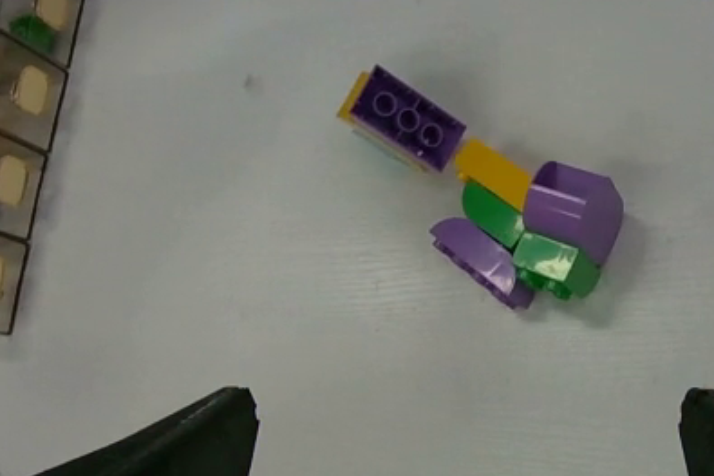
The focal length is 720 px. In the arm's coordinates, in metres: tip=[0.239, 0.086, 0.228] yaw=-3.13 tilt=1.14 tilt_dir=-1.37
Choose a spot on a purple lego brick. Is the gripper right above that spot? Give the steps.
Purple lego brick: at (460, 238)
Spot straight below the gripper: (646, 449)
Error right in the image: about -0.088 m
Error up in the image: about 0.113 m
Image right, in the arm's axes = (cos(yaw), sin(yaw)) = (cos(-3.13), sin(-3.13)) = (-1.000, -0.012)
Image up, in the arm's axes = (-sin(yaw), cos(yaw)) = (0.012, -1.000)
Move = error right * image right + error up * image up = -0.088 * (-1.000, -0.012) + 0.113 * (0.012, -1.000) = (0.089, -0.112) m
New position = tip + move = (0.239, 0.086) + (0.089, -0.112) = (0.328, -0.026) m
Length of the move = sqrt(0.089^2 + (-0.112)^2) = 0.143 m
Lined up (within 0.02 m)? 0.143 >= 0.02, so no
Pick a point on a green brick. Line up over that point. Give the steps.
Green brick: at (555, 268)
Spot straight below the gripper: (646, 449)
Error right in the image: about -0.031 m
Error up in the image: about 0.084 m
Image right, in the arm's axes = (cos(yaw), sin(yaw)) = (cos(-3.13), sin(-3.13)) = (-1.000, -0.012)
Image up, in the arm's axes = (-sin(yaw), cos(yaw)) = (0.012, -1.000)
Move = error right * image right + error up * image up = -0.031 * (-1.000, -0.012) + 0.084 * (0.012, -1.000) = (0.032, -0.084) m
New position = tip + move = (0.239, 0.086) + (0.032, -0.084) = (0.271, 0.002) m
Length of the move = sqrt(0.032^2 + (-0.084)^2) = 0.090 m
Lined up before moving (within 0.02 m)? 0.090 >= 0.02, so no
